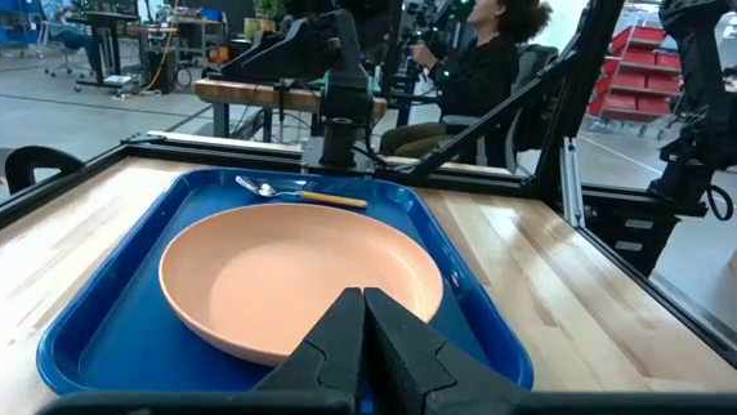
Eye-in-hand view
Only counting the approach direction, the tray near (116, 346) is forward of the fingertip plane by seventeen centimetres.
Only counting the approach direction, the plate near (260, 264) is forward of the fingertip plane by thirty centimetres.
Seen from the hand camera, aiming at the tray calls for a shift down.
